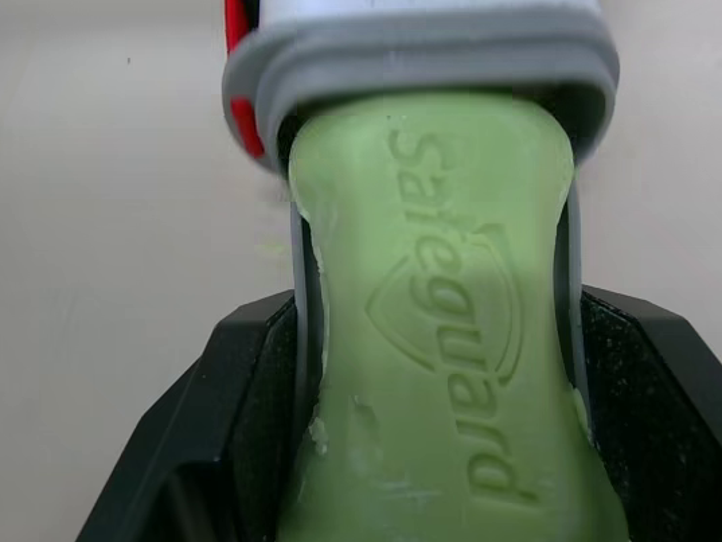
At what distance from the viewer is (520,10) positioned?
0.08 meters

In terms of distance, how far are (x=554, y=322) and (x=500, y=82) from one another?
3.7 cm

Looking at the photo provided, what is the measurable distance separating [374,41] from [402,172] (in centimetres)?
2.1

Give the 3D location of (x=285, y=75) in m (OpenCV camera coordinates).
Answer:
(-0.011, -0.029, 0.076)

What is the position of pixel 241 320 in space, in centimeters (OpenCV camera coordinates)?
(-1.8, 0.7, 8.1)

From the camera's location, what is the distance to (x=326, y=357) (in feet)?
0.25

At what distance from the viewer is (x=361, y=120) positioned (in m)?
0.08

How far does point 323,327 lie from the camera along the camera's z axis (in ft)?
0.26

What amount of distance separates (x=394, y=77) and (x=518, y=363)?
1.83 inches

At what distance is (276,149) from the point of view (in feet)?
0.28

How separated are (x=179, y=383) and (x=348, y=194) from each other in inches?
1.35

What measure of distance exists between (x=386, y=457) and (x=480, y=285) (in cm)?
2.6

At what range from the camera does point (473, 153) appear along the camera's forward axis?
7.6 cm

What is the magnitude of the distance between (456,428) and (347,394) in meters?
0.01

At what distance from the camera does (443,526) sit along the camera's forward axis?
0.213ft

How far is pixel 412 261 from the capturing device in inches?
2.81

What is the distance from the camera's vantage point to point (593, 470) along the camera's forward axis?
0.233ft

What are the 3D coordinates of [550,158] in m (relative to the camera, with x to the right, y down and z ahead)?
(0.029, -0.017, 0.078)
